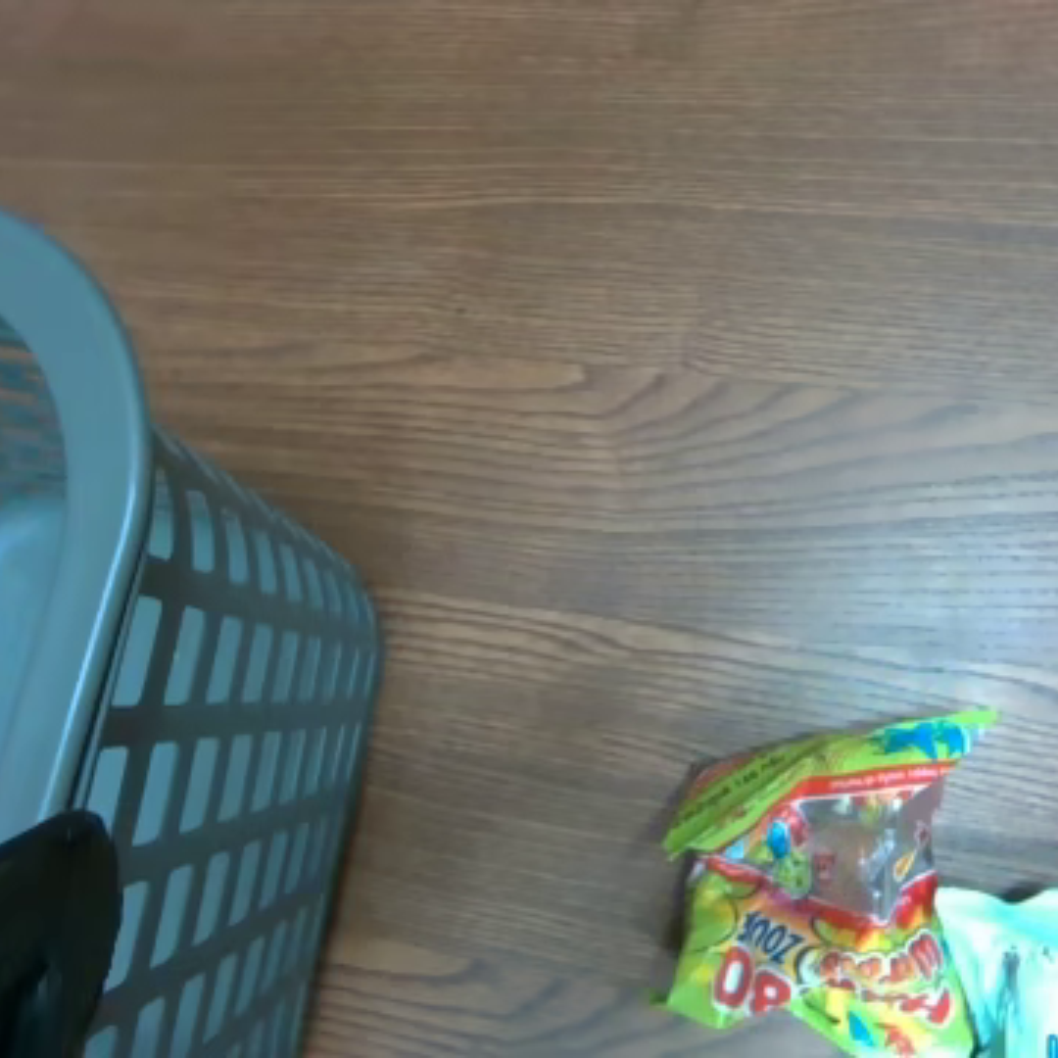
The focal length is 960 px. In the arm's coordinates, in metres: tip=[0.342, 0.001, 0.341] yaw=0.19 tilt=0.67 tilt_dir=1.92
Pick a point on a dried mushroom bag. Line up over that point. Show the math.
Dried mushroom bag: at (815, 930)
Going straight down, the gripper lands at: (697, 758)
Error right in the image ~ 0.047 m
Error up in the image ~ -0.066 m
Image right, in the arm's axes = (cos(yaw), sin(yaw)) = (cos(0.19), sin(0.19)) = (0.982, 0.189)
Image up, in the arm's axes = (-sin(yaw), cos(yaw)) = (-0.189, 0.982)
Move = error right * image right + error up * image up = 0.047 * (0.982, 0.189) + (-0.066) * (-0.189, 0.982) = (0.059, -0.056) m
New position = tip + move = (0.342, 0.001) + (0.059, -0.056) = (0.401, -0.055) m
Distance to move = sqrt(0.059**2 + (-0.056)**2) = 0.081 m
Lined up before moving (within 0.02 m)? 0.081 >= 0.02, so no
